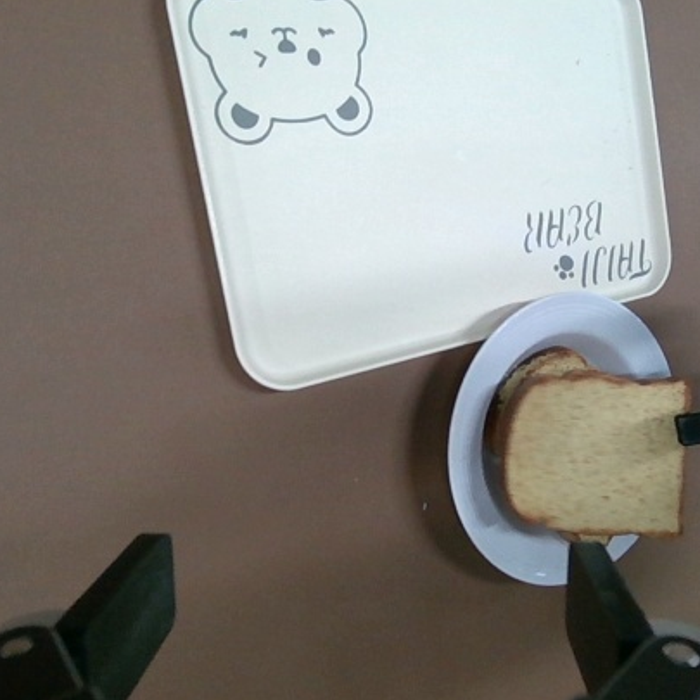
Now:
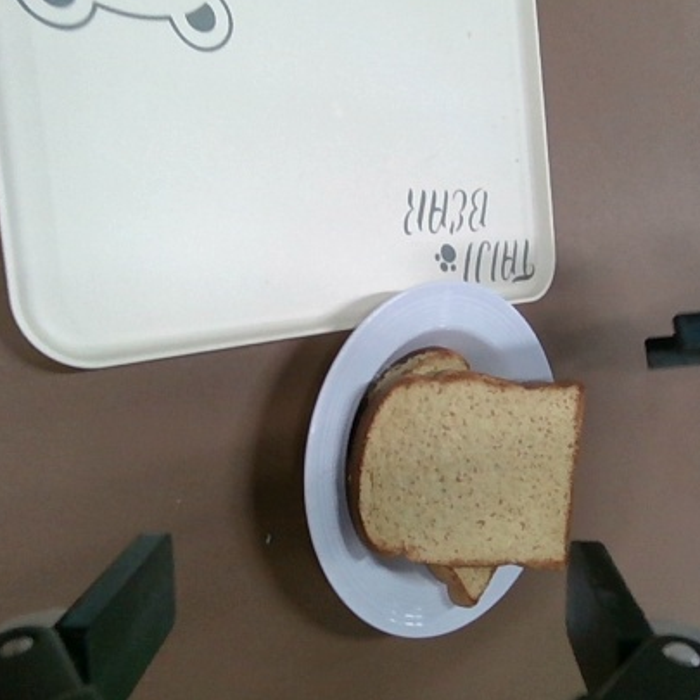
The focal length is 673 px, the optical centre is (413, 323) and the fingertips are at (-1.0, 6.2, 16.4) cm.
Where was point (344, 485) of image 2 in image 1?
[483, 465]
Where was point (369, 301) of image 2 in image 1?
[496, 315]
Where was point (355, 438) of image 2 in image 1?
[495, 427]
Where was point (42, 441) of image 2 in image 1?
[262, 443]
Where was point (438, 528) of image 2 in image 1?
[570, 501]
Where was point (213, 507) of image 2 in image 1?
[382, 483]
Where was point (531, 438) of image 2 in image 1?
[646, 426]
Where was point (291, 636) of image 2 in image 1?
[447, 581]
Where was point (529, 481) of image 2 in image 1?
[646, 463]
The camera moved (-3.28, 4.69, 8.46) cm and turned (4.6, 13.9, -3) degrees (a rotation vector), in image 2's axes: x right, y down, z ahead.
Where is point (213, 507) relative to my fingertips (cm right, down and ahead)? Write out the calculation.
In image 1: (382, 483)
Lens distortion: small
With the camera's turn undone = (382, 483) rotated by (-4.6, -13.9, 3) degrees = (200, 544)
Shift in y = 544 − 507 = 37 px
Pixels from centre = 544 − 323 = 221 px
Depth = (focal length × move down − pixels from centre × move ahead) / shift = (673 × 4.69 − 221 × 8.46) / 37 = (3156.37 − 1869.66) / 37 = 1286.71 / 37 = 34.8 cm
Right of the camera = (x − centre x) × depth / focal length = (213 − 413) × 34.8 / 673 = -10.3 cm
Down from the camera = (y − centre y) × depth / focal length = (507 − 323) × 34.8 / 673 = 9.5 cm
From the fingertips = (right, down, depth) − fingertips = (-10.3, 9.5, 34.8) − (-1.0, 6.2, 16.4) = (-9.3, 3.3, 18.4) cm
Between the fingers? no
